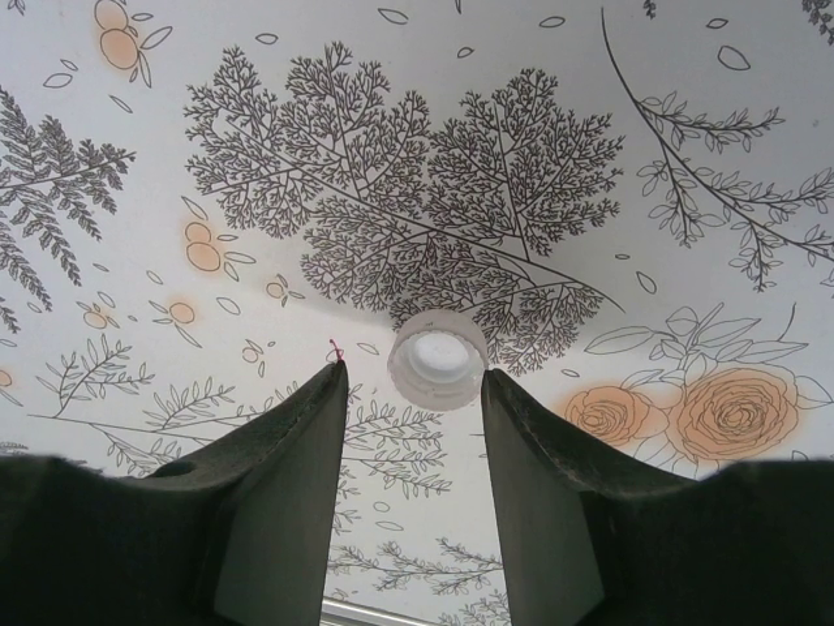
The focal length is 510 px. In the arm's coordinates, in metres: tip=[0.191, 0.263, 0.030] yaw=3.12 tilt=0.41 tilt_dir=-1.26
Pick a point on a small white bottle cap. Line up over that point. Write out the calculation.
Small white bottle cap: pixel (438, 361)
Going straight down, the gripper lands at: (414, 373)
Offset right in the picture ~ 0.007 m
Offset up in the picture ~ 0.003 m
Picture right, in the arm's axes = (cos(yaw), sin(yaw)) = (cos(3.12), sin(3.12)) = (-1.000, 0.022)
Picture up, in the arm's axes = (-sin(yaw), cos(yaw)) = (-0.022, -1.000)
Move = offset right * picture right + offset up * picture up = 0.007 * (-1.000, 0.022) + 0.003 * (-0.022, -1.000) = (-0.007, -0.003) m
Goal = tip + move = (0.191, 0.263) + (-0.007, -0.003) = (0.184, 0.260) m
Distance to move = sqrt((-0.007)**2 + (-0.003)**2) = 0.008 m
Lined up before the move (within 0.02 m)? 0.008 < 0.02, so yes
